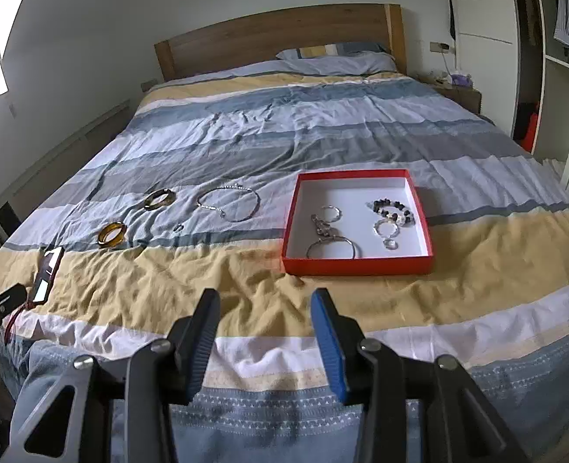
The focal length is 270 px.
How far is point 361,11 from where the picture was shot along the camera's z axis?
1325 millimetres

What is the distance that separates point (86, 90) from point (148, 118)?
810 millimetres

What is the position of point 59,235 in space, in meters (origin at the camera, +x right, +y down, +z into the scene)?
(-0.583, 0.014, 0.516)

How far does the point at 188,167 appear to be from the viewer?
66.7 centimetres

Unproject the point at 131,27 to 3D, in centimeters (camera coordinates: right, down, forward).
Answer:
(-119.4, -164.0, 141.6)

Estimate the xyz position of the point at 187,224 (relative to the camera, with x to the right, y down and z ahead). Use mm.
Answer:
(-182, -13, 479)

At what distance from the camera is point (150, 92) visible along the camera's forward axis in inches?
57.48

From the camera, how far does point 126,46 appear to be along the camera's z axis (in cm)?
152.0

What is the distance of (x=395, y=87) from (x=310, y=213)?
39.42 inches

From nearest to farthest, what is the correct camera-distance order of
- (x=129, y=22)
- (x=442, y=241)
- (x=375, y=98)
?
(x=442, y=241)
(x=375, y=98)
(x=129, y=22)

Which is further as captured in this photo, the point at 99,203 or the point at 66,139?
the point at 66,139

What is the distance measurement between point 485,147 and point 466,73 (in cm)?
156.0

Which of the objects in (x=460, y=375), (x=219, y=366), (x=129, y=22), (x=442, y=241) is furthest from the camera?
(x=129, y=22)

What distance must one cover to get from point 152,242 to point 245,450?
1.281 feet

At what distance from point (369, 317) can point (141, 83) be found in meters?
2.38

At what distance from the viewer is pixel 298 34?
1482 mm

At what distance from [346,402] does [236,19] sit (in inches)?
81.64

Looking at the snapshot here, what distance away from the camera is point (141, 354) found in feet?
0.22

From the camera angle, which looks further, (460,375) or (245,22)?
(245,22)

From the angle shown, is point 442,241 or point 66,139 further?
point 66,139

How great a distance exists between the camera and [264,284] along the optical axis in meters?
0.35

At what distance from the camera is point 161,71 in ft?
5.45

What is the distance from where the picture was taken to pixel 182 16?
1413 mm
